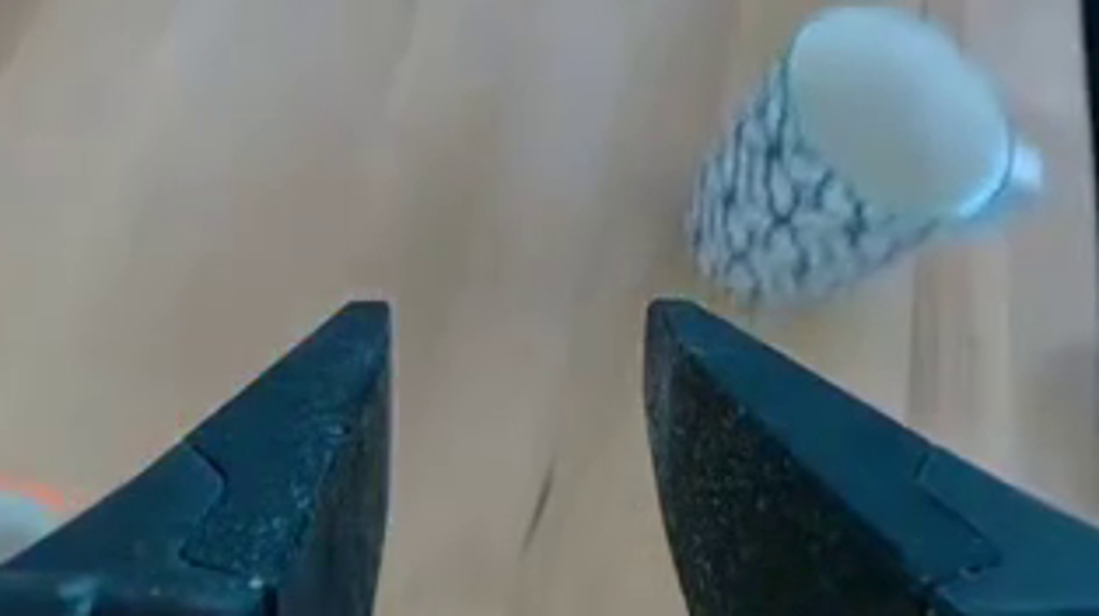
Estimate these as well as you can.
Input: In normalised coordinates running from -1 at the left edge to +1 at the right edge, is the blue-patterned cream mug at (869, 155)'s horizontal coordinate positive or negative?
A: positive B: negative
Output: A: positive
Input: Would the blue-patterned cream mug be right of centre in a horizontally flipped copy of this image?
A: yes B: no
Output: B: no
